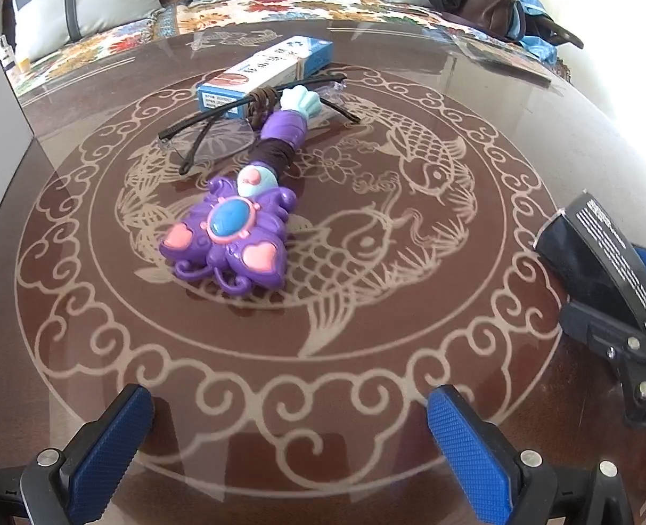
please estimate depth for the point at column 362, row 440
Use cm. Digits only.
10.4
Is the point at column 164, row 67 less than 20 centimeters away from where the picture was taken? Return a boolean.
false
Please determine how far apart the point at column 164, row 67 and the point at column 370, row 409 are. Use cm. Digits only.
35.7
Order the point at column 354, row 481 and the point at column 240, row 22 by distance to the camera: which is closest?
point at column 354, row 481
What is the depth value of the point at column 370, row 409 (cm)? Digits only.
11.1
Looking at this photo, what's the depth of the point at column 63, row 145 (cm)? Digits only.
19.4
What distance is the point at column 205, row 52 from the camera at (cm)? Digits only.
29.7
